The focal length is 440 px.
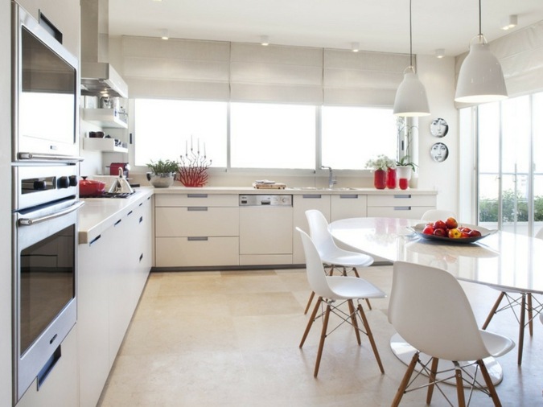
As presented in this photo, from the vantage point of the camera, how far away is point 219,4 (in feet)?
13.7

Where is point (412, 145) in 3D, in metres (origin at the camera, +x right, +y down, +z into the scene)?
(1.88, -0.77, 5.85)

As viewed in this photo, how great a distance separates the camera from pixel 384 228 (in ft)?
10.2

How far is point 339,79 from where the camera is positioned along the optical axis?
18.3ft

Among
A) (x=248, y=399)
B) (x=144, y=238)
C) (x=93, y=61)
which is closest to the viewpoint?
(x=248, y=399)

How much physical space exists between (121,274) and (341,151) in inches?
148

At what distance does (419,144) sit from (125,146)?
370cm

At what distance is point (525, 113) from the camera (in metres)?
4.88

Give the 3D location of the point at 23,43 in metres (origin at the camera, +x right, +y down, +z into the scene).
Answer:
(-0.62, -0.40, 1.11)

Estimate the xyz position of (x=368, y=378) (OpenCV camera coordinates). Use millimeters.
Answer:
(526, 945, 2370)

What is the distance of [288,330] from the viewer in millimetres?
3081

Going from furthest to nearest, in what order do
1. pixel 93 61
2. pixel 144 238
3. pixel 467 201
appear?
pixel 467 201, pixel 144 238, pixel 93 61

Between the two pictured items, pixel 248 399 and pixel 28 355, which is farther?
pixel 248 399

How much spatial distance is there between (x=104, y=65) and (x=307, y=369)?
2427 millimetres

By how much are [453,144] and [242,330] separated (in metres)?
4.16

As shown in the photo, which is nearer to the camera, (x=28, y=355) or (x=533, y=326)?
(x=28, y=355)

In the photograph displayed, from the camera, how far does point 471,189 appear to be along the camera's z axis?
5.83m

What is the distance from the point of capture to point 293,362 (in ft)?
8.43

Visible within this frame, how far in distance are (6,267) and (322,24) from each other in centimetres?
439

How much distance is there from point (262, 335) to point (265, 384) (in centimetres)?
71

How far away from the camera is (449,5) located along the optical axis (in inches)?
163

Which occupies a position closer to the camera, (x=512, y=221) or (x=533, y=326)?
(x=533, y=326)

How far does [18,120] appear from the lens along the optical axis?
108 cm
